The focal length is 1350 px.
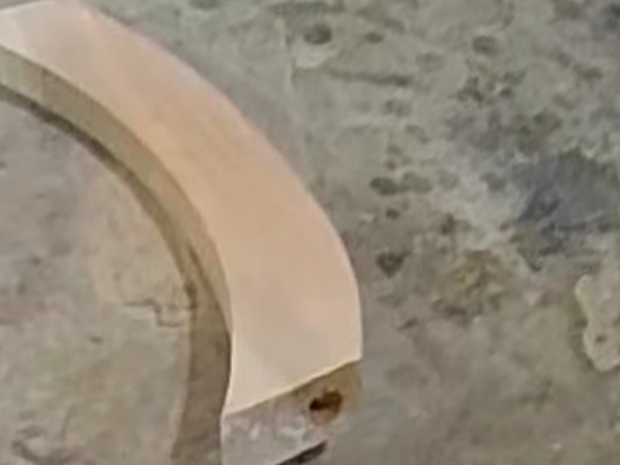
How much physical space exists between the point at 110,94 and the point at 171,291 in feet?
0.367

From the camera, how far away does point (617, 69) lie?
2.479 ft

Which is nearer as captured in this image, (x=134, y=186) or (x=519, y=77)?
(x=134, y=186)

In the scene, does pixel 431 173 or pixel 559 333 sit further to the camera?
pixel 431 173

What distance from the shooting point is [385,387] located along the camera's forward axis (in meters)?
0.576

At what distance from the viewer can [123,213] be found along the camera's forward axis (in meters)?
0.635

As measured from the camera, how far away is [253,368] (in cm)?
51.2

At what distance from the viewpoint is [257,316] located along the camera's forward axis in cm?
53.8

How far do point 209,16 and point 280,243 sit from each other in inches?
9.10

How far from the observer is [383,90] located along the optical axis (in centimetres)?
72.1

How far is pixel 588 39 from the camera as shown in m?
0.775

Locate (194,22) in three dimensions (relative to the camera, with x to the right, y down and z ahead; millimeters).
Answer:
(-64, -117, 745)

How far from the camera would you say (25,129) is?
670mm

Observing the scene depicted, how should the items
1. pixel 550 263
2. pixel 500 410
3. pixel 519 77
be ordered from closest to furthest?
pixel 500 410, pixel 550 263, pixel 519 77

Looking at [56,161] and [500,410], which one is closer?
[500,410]

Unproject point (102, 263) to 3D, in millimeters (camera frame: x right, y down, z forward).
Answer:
(-94, 14, 611)

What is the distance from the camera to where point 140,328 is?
584 mm

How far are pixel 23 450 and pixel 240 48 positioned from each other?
28.6 cm

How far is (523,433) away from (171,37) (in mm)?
302

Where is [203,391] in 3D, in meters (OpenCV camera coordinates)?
(-0.044, 0.066, 0.560)

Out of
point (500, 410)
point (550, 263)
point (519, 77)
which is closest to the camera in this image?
point (500, 410)

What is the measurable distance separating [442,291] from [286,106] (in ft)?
0.475

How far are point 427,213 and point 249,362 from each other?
171 millimetres
